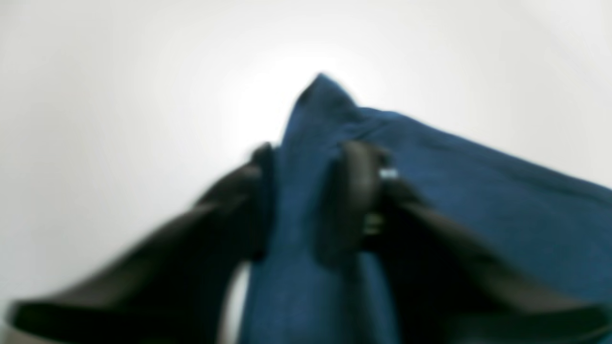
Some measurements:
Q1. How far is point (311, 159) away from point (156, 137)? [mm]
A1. 63 millimeters

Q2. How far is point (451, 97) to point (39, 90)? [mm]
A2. 181 millimeters

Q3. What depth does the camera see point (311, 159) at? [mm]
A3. 107 millimeters

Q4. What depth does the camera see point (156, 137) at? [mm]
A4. 105 millimeters

